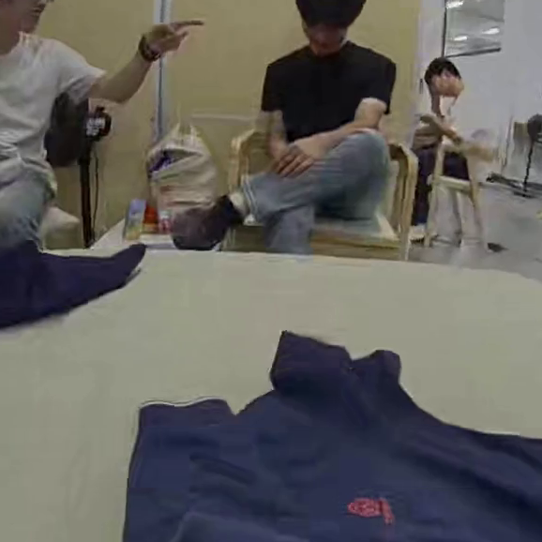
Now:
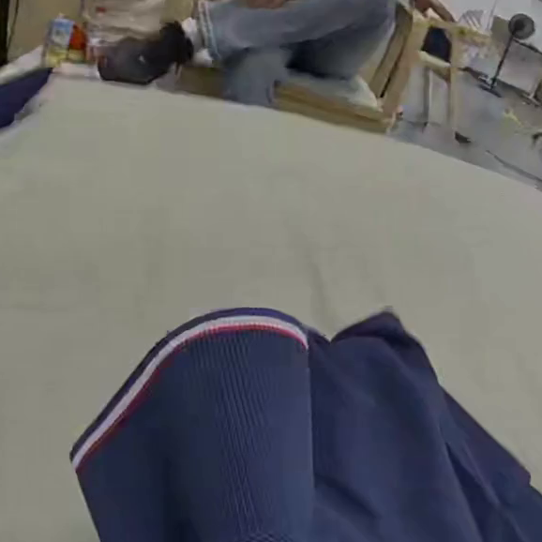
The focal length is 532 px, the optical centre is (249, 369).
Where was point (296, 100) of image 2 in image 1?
[328, 243]
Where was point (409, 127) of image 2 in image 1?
[445, 246]
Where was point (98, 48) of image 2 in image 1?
[168, 220]
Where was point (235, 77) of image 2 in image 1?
[277, 232]
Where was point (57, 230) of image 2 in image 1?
[172, 342]
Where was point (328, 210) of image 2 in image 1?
[341, 316]
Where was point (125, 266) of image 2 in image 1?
[214, 357]
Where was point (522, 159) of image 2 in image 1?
out of view
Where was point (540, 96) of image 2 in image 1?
out of view
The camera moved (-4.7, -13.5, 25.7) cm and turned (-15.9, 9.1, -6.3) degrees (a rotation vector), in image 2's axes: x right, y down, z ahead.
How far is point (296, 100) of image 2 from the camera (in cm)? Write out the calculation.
Same point in image 1: (328, 243)
Lens distortion: too large to triangulate
Depth ≈ 112.6 cm
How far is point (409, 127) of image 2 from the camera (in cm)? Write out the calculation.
Same point in image 1: (445, 246)
Lens distortion: too large to triangulate
Depth ≈ 292.3 cm
